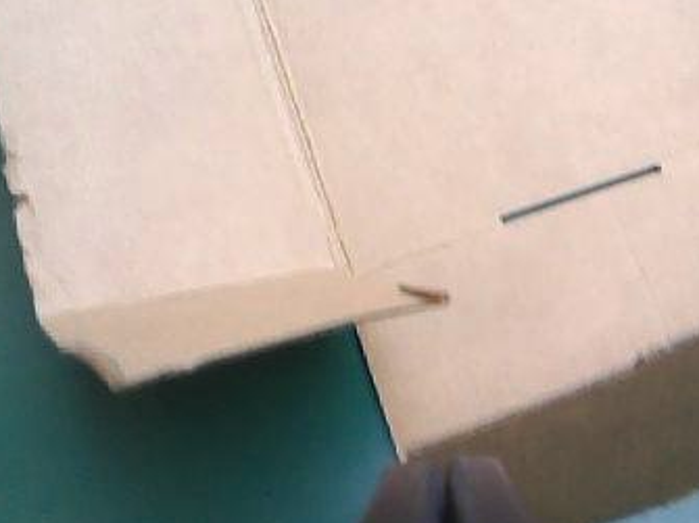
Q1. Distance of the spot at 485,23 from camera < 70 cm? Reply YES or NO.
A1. YES

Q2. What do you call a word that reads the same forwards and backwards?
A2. It is called a palindrome.

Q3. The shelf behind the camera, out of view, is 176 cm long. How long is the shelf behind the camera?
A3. 176 cm.

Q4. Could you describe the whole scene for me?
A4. A piece of light brown cardboard with folds, a seam and a torn edge fills most of the view. A thin metal staple-like piece lies on its surface, and a short rusty-looking one sits near a flap's edge. Below it is a dark green surface, and dark gripper tips show at the bottom.

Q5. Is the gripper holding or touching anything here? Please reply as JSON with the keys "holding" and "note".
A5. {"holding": "unclear", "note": "The dark gripper tips are at the bottom edge, close to the cardboard, but it isn't clear whether they touch or grip it."}

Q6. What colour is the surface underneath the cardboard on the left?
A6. It is dark green.

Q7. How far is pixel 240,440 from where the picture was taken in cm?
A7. around 33.5 cm

